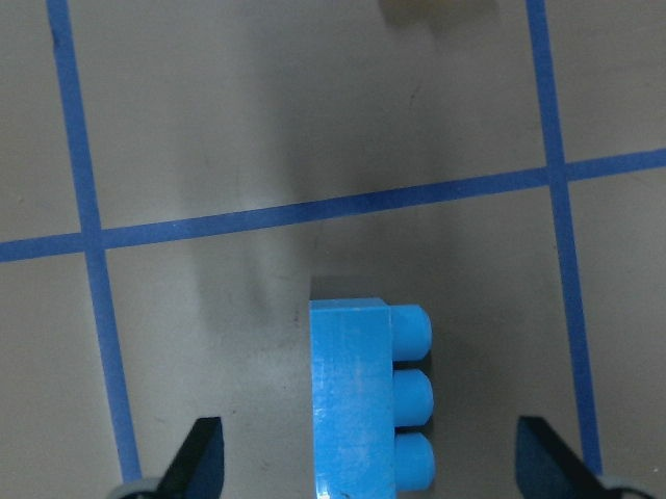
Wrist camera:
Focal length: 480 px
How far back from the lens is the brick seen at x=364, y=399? 21.7 centimetres
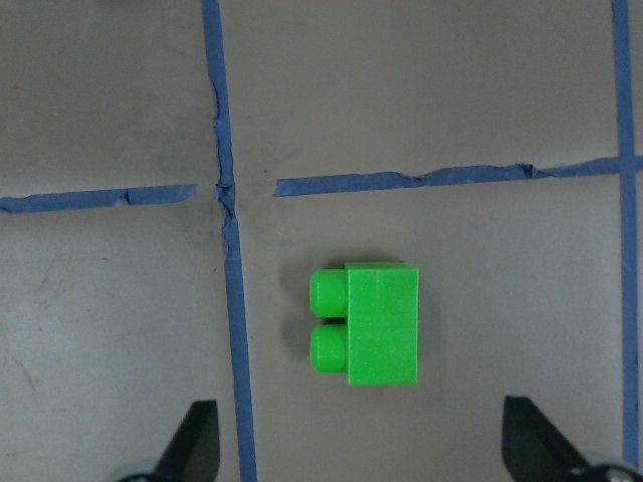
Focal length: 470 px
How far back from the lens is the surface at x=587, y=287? 28.1 centimetres
